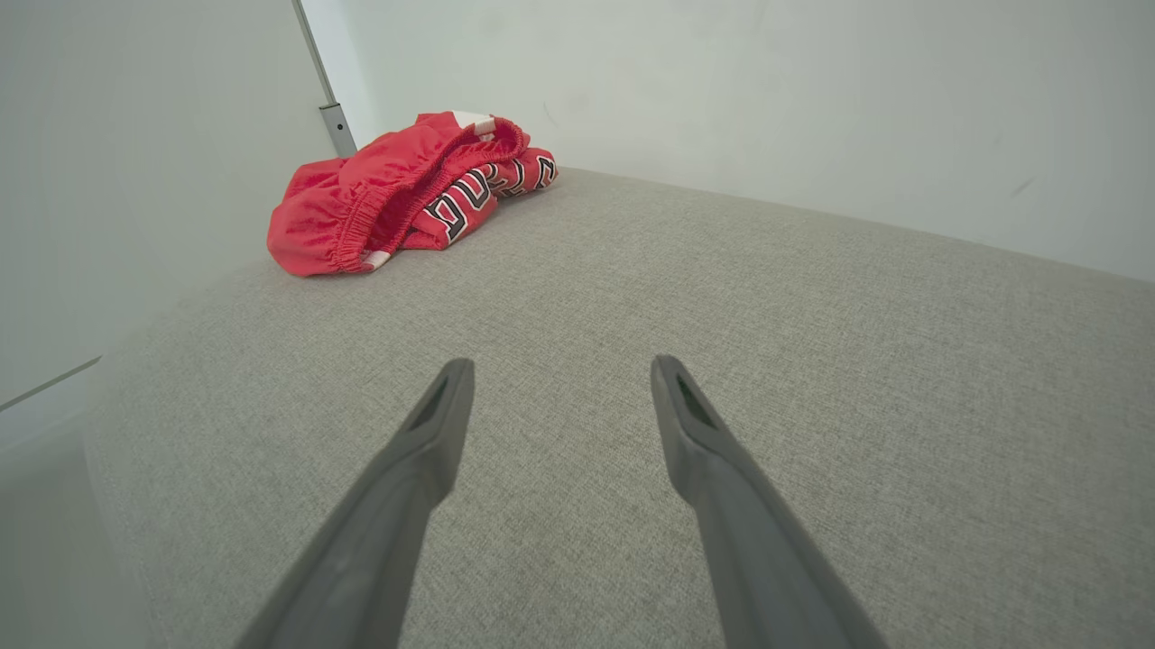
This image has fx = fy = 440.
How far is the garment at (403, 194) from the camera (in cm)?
36.0
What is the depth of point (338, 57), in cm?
92.4
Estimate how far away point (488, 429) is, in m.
0.199
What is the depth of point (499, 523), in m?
0.167
